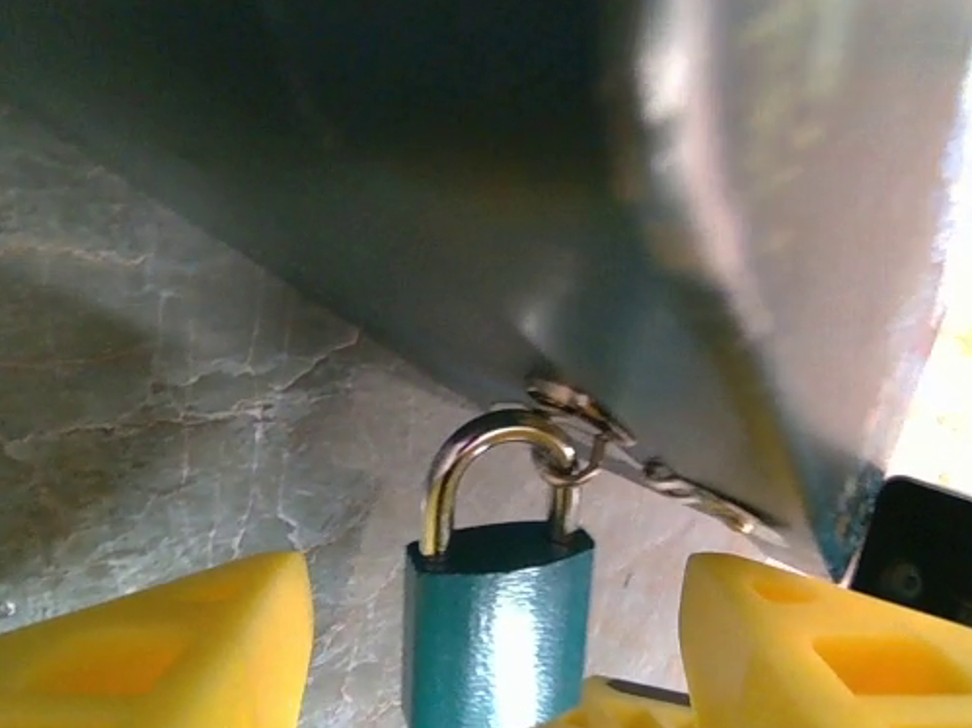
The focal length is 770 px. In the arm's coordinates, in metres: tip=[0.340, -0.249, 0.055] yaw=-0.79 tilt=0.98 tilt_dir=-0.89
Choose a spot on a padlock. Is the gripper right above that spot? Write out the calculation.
Padlock: at (499, 635)
Where the gripper would land: (482, 581)
Error right in the picture ~ -0.001 m
Error up in the picture ~ -0.007 m
Picture right, in the arm's axes = (cos(yaw), sin(yaw)) = (cos(-0.79), sin(-0.79)) = (0.704, -0.710)
Picture up, in the arm's axes = (-sin(yaw), cos(yaw)) = (0.710, 0.704)
Move = error right * picture right + error up * picture up = -0.001 * (0.704, -0.710) + (-0.007) * (0.710, 0.704) = (-0.006, -0.004) m
New position = tip + move = (0.340, -0.249) + (-0.006, -0.004) = (0.334, -0.253) m
Distance to move = sqrt((-0.006)**2 + (-0.004)**2) = 0.007 m
Lined up (within 0.02 m)? 0.007 < 0.02, so yes
